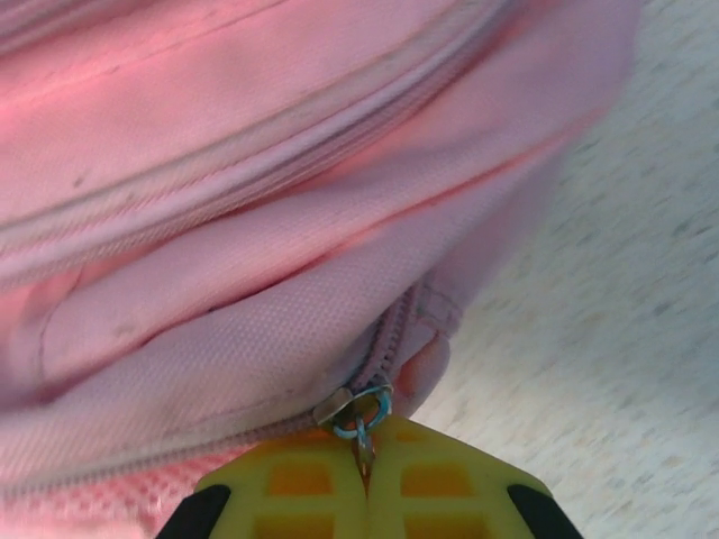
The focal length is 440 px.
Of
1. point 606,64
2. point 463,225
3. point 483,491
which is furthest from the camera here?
point 606,64

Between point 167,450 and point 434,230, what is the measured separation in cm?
9.8

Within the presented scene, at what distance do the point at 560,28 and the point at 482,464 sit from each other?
0.160m

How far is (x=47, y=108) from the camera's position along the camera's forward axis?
14.9cm

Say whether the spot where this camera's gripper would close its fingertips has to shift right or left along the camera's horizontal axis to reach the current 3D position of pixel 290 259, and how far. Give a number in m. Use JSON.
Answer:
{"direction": "left", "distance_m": 0.022}

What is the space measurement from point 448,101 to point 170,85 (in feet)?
0.317

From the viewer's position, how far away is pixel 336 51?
15.1 centimetres

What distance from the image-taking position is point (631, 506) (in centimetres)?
16.4

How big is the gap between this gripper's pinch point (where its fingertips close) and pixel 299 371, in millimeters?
25

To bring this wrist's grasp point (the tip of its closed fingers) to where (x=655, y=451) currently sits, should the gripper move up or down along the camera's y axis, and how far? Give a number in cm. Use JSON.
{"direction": "down", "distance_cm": 3.3}

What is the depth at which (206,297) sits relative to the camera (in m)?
0.130

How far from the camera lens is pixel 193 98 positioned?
0.487ft

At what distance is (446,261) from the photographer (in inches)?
5.97

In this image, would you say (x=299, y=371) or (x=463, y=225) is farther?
(x=463, y=225)

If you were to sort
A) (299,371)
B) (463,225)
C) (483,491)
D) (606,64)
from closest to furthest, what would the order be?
(483,491) < (299,371) < (463,225) < (606,64)

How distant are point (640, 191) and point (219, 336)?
0.528 ft

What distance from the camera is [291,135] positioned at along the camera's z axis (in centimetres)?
14.9

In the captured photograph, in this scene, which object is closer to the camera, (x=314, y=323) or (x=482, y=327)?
(x=314, y=323)

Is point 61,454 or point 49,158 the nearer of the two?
point 61,454

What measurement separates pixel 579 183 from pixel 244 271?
0.418 ft

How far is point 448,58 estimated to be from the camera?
0.155 metres

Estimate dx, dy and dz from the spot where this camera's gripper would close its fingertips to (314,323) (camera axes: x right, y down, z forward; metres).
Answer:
(-0.013, -0.022, 0.017)

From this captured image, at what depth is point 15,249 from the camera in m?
0.142

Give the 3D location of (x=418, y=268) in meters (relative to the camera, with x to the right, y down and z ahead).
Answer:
(0.017, -0.002, 0.130)

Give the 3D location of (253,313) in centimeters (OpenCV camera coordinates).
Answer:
(-2.8, 1.0, 11.3)

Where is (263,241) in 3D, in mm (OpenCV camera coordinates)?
(-29, -10, 132)

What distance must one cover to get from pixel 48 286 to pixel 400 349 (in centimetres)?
11.9
